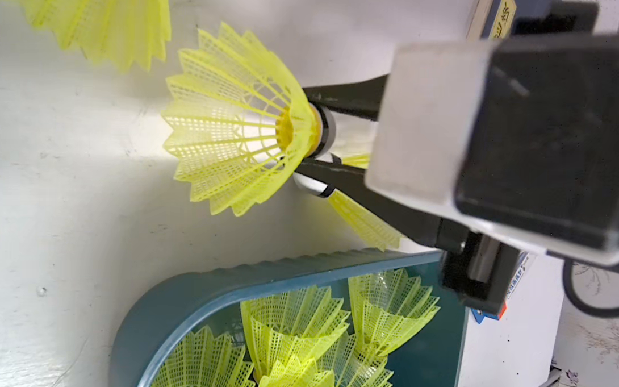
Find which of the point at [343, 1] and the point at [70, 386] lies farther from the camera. The point at [343, 1]
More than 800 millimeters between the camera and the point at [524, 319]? No
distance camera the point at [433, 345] 296 millimeters
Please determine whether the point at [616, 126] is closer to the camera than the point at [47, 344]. Yes
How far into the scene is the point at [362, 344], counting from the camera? 273 millimeters
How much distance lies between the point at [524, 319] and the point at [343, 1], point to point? 493 millimeters
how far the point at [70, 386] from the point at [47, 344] 24 millimeters
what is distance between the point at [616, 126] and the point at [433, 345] 258 millimeters
